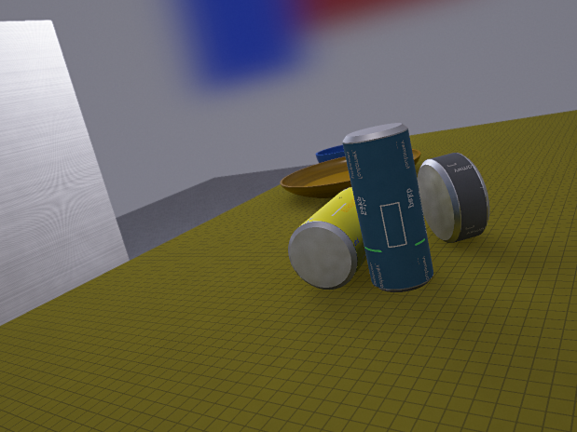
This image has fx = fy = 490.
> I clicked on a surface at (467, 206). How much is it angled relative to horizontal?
88 degrees
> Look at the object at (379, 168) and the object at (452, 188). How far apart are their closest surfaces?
4.3 cm
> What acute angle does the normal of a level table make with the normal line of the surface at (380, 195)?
90 degrees
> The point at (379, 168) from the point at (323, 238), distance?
8.5 cm
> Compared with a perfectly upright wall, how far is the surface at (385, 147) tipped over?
0 degrees
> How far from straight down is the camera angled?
76 degrees
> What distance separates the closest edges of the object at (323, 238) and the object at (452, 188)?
3.4 cm
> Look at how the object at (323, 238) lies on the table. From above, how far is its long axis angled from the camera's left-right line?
64 degrees
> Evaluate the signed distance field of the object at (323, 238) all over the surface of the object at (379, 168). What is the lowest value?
0.4 cm
